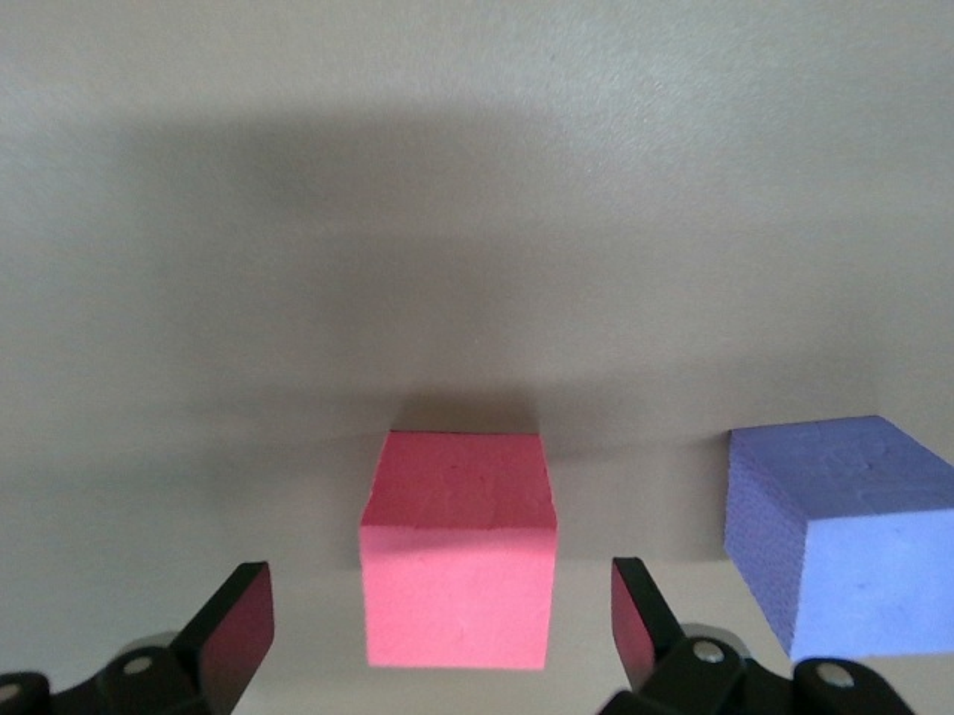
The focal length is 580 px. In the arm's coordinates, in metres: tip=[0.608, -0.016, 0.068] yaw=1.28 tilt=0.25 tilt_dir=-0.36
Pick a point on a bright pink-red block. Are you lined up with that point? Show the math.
Bright pink-red block: at (458, 522)
Going straight down, the gripper lands at: (445, 537)
Offset right in the image ≈ 0.004 m
Offset up in the image ≈ 0.003 m
Image right, in the arm's axes = (cos(yaw), sin(yaw)) = (cos(1.28), sin(1.28)) = (0.287, 0.958)
Image up, in the arm's axes = (-sin(yaw), cos(yaw)) = (-0.958, 0.287)
Move = offset right × image right + offset up × image up = 0.004 × (0.287, 0.958) + 0.003 × (-0.958, 0.287) = (-0.002, 0.005) m
New position = tip + move = (0.608, -0.016) + (-0.002, 0.005) = (0.606, -0.011) m
Length of the move = √((-0.002)² + 0.005²) = 0.005 m
Lined up (within 0.02 m)? 0.005 < 0.02, so yes
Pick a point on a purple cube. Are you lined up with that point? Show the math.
Purple cube: at (839, 520)
Going straight down, the gripper lands at: (445, 537)
Offset right in the image ≈ 0.121 m
Offset up in the image ≈ 0.004 m
Image right, in the arm's axes = (cos(yaw), sin(yaw)) = (cos(1.28), sin(1.28)) = (0.287, 0.958)
Image up, in the arm's axes = (-sin(yaw), cos(yaw)) = (-0.958, 0.287)
Move = offset right × image right + offset up × image up = 0.121 × (0.287, 0.958) + 0.004 × (-0.958, 0.287) = (0.031, 0.117) m
New position = tip + move = (0.608, -0.016) + (0.031, 0.117) = (0.639, 0.101) m
Length of the move = √(0.031² + 0.117²) = 0.121 m
Lined up (within 0.02 m)? 0.121 ≥ 0.02, so no
